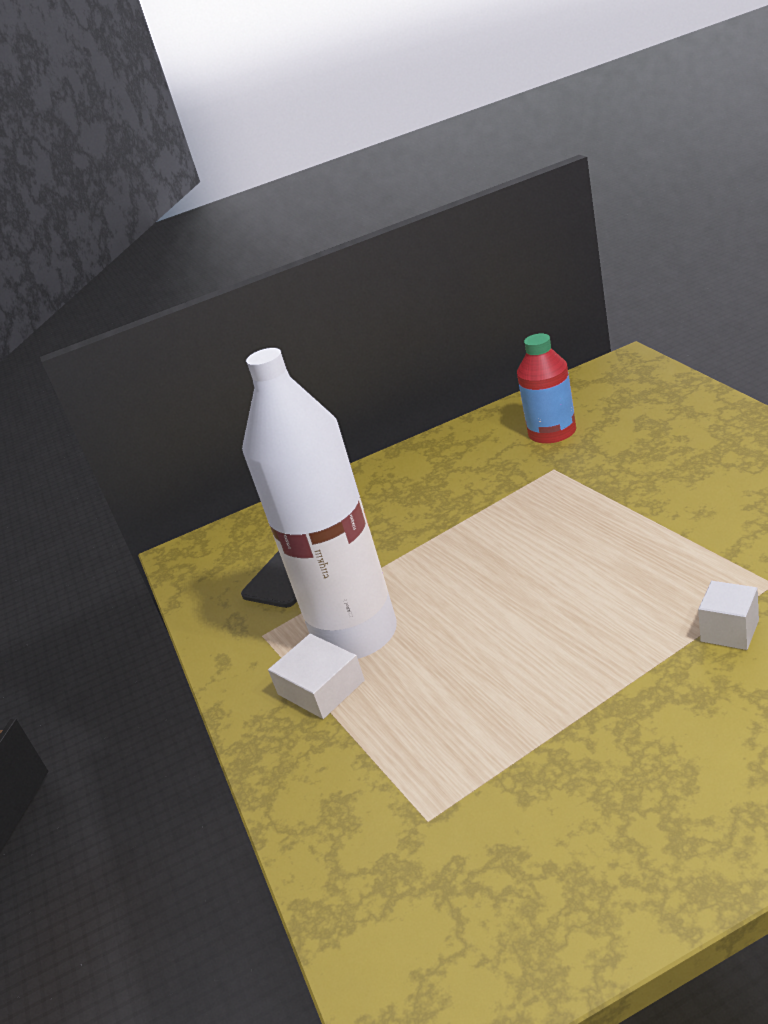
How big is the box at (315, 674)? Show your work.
Physical size ≈ 7.0 cm
Opposite edges: (289, 700), (343, 649)
Apparent size = √((343 - 289)² + (700 - 649)²) = 74 px
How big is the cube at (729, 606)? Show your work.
Physical size ≈ 5.4 cm
Opposite edges: (723, 645), (733, 584)
Apparent size = √((733 - 723)² + (645 - 584)²) = 62 px
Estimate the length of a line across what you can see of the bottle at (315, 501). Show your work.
Physical size ≈ 8.5 cm
Opposite edges: (267, 518), (356, 488)
Apparent size = √((356 - 267)² + (518 - 488)²) = 94 px
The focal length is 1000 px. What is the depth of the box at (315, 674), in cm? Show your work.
Distance from the camera = focal length · physical size / apparent size = 1000 · 7.0 / 74 = 94.6 cm
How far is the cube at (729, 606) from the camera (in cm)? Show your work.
Distance from the camera = focal length · physical size / apparent size = 1000 · 5.4 / 62 = 87.1 cm
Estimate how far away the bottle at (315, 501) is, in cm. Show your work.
Distance from the camera = focal length · physical size / apparent size = 1000 · 8.5 / 94 = 90.4 cm
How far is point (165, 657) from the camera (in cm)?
205.2
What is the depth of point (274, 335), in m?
1.273
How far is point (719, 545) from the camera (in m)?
0.986
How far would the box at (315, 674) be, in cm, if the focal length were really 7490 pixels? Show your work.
Distance from the camera = focal length · physical size / apparent size = 7490 · 7.0 / 74 = 708.5 cm
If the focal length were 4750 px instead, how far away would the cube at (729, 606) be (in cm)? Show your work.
Distance from the camera = focal length · physical size / apparent size = 4750 · 5.4 / 62 = 413.7 cm
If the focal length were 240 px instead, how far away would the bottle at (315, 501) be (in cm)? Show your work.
Distance from the camera = focal length · physical size / apparent size = 240 · 8.5 / 94 = 21.7 cm
